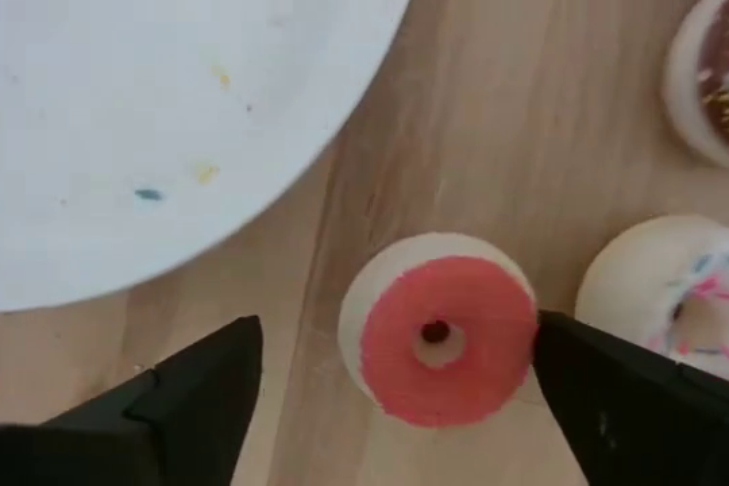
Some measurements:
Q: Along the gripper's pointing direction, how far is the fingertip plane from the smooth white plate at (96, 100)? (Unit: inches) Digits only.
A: 0.5
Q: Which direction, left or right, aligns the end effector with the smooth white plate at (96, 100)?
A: left
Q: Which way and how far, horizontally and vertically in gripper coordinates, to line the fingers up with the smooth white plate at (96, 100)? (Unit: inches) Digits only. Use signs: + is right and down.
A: (-2.8, -2.1)
